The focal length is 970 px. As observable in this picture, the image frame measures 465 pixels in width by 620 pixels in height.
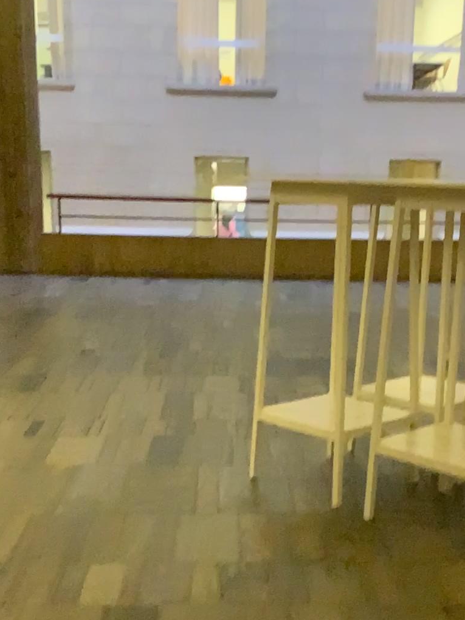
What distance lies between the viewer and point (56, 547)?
302 cm

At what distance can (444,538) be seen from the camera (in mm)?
3139

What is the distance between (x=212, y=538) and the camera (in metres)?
3.11

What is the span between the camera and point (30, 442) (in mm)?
4141

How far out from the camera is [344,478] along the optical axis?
147 inches

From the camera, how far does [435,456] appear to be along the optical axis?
3439 millimetres

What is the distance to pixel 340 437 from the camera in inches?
145
